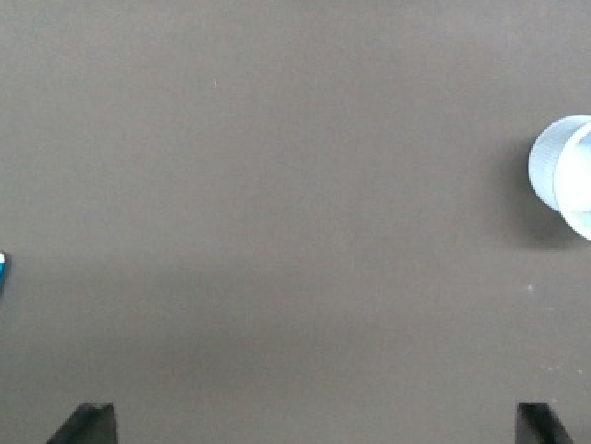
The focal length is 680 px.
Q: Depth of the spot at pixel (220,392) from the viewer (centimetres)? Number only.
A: 61.5
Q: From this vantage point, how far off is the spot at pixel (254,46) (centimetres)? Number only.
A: 55.1
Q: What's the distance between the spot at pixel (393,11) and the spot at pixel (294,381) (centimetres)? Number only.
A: 32.5
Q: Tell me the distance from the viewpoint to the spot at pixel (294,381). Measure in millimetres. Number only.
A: 604
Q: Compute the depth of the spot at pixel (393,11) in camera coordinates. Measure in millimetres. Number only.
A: 533
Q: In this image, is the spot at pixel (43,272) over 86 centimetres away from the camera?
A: No
